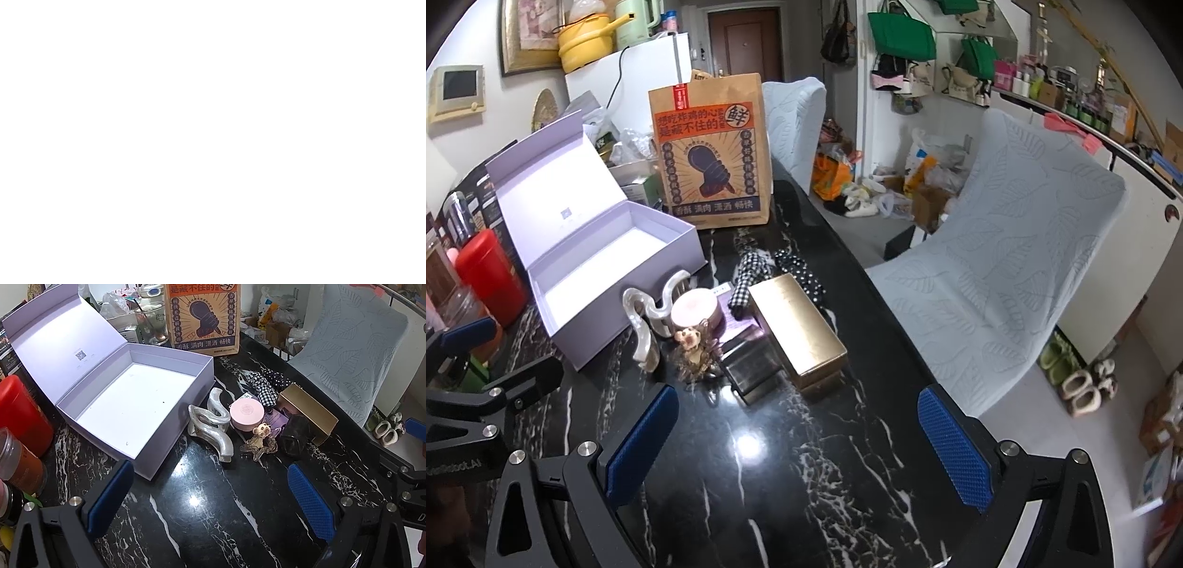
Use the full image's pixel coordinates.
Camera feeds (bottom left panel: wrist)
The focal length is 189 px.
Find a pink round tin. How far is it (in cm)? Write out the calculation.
Location: (246, 414)
Edge pixels: (232, 426), (259, 401)
Size in pixels = √((259 - 232)² + (426 - 401)²) = 37 px
True size ≈ 5.4 cm
Distance = focal length · true size / size in pixels = 189 · 5.4 / 37 = 27.6 cm
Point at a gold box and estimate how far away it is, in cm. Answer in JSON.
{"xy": [308, 409], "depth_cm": 25.6}
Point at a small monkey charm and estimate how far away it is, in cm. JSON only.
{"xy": [261, 437], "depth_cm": 23.5}
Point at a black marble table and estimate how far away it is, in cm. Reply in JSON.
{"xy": [210, 521], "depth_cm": 19.7}
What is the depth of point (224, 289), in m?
0.32
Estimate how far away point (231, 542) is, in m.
0.18
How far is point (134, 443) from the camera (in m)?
0.27
